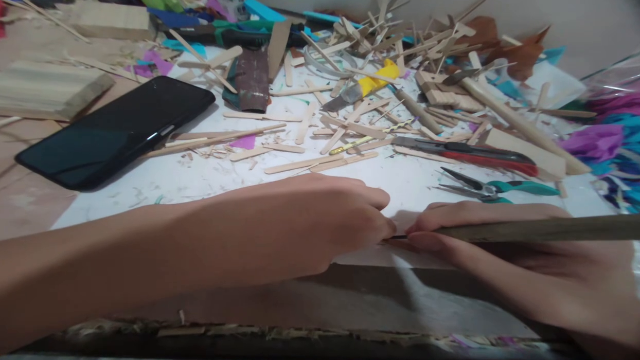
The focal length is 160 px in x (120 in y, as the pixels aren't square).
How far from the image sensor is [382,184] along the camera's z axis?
0.629ft

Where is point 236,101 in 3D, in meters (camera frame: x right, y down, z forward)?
(-0.100, -0.124, 0.179)

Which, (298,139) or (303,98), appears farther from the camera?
(303,98)

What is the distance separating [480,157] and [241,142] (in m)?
0.294

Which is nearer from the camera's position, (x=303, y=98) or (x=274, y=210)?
(x=274, y=210)

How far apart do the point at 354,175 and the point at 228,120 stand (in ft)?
0.538

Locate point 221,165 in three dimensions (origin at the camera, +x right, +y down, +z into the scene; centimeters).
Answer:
(-9.8, -2.0, 14.9)

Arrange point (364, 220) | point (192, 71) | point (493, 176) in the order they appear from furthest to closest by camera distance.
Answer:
point (493, 176), point (192, 71), point (364, 220)

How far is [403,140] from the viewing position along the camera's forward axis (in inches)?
9.05

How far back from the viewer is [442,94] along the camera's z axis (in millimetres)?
276

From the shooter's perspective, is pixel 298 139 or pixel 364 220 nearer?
pixel 364 220

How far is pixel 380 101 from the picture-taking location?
24.7 centimetres

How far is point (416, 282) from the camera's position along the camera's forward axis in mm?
160

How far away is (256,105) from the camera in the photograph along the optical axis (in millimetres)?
179

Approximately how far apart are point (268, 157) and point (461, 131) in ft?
0.981

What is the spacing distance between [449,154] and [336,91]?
188 mm

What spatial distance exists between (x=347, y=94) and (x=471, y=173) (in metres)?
0.213

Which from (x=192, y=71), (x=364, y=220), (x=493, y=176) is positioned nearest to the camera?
(x=364, y=220)

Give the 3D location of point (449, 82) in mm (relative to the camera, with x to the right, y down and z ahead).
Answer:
(199, -203, 288)

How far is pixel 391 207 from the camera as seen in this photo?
7.16 inches

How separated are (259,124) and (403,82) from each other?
26.7 cm

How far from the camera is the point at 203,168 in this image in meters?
0.143

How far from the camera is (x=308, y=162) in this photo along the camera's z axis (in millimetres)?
177
